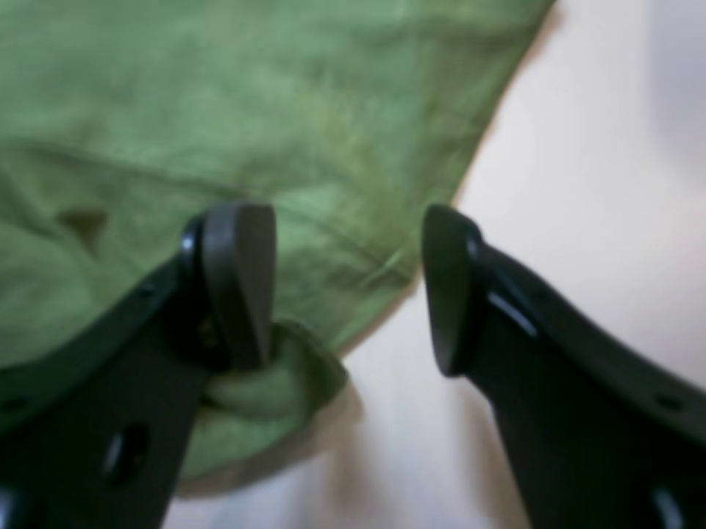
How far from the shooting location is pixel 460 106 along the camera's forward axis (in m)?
0.183

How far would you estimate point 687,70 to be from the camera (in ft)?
0.683

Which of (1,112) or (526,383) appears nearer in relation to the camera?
(526,383)

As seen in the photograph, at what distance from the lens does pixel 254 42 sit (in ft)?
0.566

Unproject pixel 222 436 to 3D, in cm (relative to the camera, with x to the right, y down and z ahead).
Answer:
(-4.8, 6.3, 14.6)

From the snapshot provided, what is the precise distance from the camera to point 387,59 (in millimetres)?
181

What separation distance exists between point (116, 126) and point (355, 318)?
125 mm

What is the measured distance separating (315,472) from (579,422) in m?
0.117

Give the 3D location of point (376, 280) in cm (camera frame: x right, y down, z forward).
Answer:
(0.9, 0.6, 16.5)

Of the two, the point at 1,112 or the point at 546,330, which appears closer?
the point at 546,330

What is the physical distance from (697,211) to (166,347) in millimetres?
239

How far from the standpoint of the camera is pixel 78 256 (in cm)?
15.4

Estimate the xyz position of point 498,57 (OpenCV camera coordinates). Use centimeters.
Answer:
(6.8, -9.7, 19.0)

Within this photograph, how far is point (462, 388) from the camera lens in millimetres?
165

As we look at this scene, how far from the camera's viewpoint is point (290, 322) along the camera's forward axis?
0.157 m

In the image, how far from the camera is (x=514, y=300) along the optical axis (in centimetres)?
7.6

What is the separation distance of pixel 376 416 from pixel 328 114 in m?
0.127

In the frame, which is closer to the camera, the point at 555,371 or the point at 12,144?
the point at 555,371

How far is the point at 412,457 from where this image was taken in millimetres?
158

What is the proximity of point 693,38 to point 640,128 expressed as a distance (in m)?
0.067

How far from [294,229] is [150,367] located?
0.097 meters
